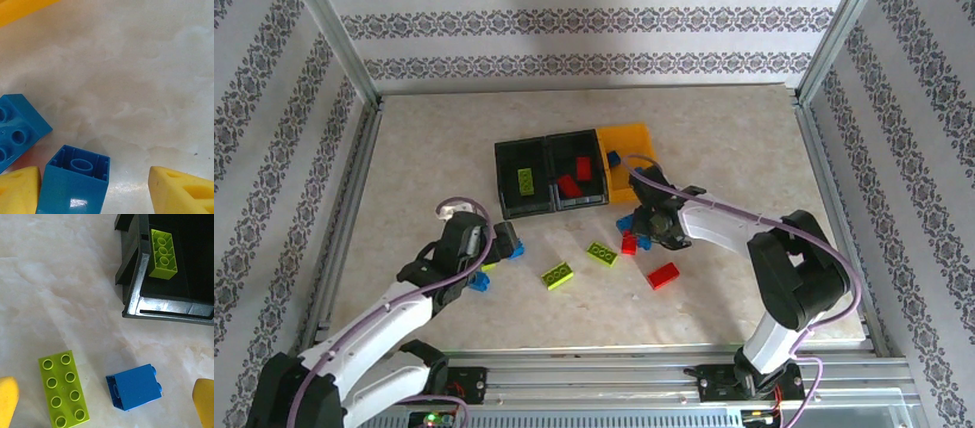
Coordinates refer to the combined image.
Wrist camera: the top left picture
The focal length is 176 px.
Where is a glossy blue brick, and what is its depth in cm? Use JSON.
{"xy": [74, 183], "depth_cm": 7.8}
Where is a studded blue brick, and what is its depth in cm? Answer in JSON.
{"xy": [0, 135], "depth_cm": 9.8}
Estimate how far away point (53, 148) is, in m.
0.117
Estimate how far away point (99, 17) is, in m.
0.104
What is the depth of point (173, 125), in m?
0.106
